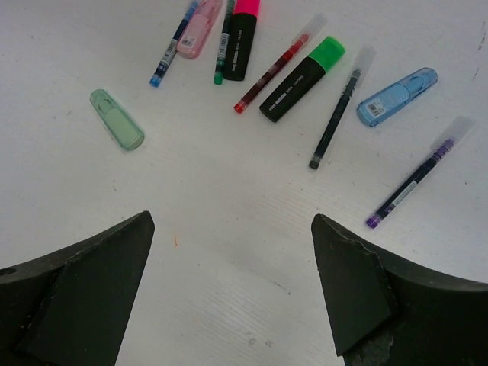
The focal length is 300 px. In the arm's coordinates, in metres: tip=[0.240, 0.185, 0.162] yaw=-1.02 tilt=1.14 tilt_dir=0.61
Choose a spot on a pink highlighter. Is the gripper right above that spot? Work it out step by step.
Pink highlighter: pixel (192, 41)
Where the gripper would land: (258, 241)
Gap right in the picture ≈ -0.070 m
Gap up in the picture ≈ 0.215 m
Picture right, in the arm's axes = (cos(yaw), sin(yaw)) = (cos(-1.02), sin(-1.02)) = (0.523, -0.852)
Picture up, in the arm's axes = (-sin(yaw), cos(yaw)) = (0.852, 0.523)
Move = gap right × picture right + gap up × picture up = -0.070 × (0.523, -0.852) + 0.215 × (0.852, 0.523) = (0.147, 0.172) m
Goal = tip + move = (0.240, 0.185) + (0.147, 0.172) = (0.387, 0.357) m
Length of the move = √(0.147² + 0.172²) = 0.226 m
Lined up (within 0.02 m)? 0.226 ≥ 0.02, so no
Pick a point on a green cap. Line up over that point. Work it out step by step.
Green cap: pixel (329, 51)
Where the gripper would land: (258, 241)
Gap right in the picture ≈ 0.076 m
Gap up in the picture ≈ 0.188 m
Picture right, in the arm's axes = (cos(yaw), sin(yaw)) = (cos(-1.02), sin(-1.02)) = (0.523, -0.852)
Picture up, in the arm's axes = (-sin(yaw), cos(yaw)) = (0.852, 0.523)
Move = gap right × picture right + gap up × picture up = 0.076 × (0.523, -0.852) + 0.188 × (0.852, 0.523) = (0.200, 0.034) m
Goal = tip + move = (0.240, 0.185) + (0.200, 0.034) = (0.440, 0.219) m
Length of the move = √(0.200² + 0.034²) = 0.203 m
Already lined up (within 0.02 m)? 0.203 ≥ 0.02, so no
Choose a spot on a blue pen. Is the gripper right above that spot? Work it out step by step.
Blue pen: pixel (166, 60)
Where the gripper would land: (258, 241)
Gap right in the picture ≈ -0.101 m
Gap up in the picture ≈ 0.198 m
Picture right, in the arm's axes = (cos(yaw), sin(yaw)) = (cos(-1.02), sin(-1.02)) = (0.523, -0.852)
Picture up, in the arm's axes = (-sin(yaw), cos(yaw)) = (0.852, 0.523)
Move = gap right × picture right + gap up × picture up = -0.101 × (0.523, -0.852) + 0.198 × (0.852, 0.523) = (0.116, 0.190) m
Goal = tip + move = (0.240, 0.185) + (0.116, 0.190) = (0.356, 0.375) m
Length of the move = √(0.116² + 0.190²) = 0.223 m
Lined up (within 0.02 m)? 0.223 ≥ 0.02, so no
